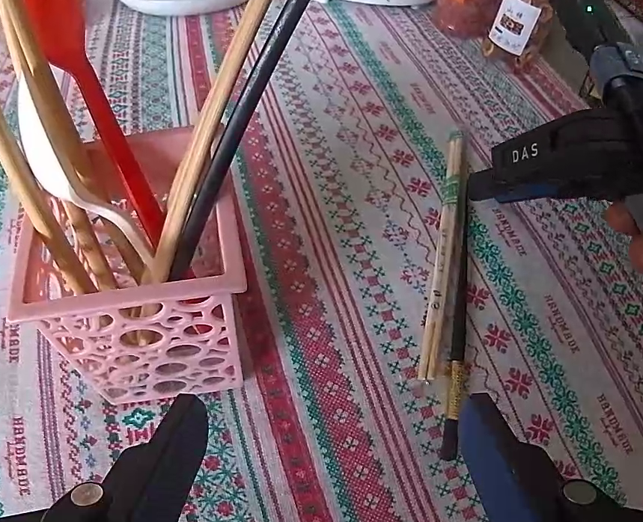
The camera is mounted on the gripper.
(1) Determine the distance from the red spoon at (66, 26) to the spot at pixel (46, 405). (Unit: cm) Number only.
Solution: 17.7
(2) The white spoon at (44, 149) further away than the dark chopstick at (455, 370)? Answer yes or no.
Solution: No
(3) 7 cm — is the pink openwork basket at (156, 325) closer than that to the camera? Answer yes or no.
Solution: No
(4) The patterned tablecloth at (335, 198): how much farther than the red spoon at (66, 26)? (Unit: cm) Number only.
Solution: 15.7
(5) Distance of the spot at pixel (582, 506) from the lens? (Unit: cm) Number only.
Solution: 6.5
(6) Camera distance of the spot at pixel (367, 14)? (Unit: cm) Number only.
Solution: 44.6
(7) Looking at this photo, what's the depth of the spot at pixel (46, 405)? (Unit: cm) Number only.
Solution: 19.6
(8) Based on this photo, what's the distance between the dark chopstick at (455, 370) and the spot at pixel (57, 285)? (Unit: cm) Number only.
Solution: 19.4
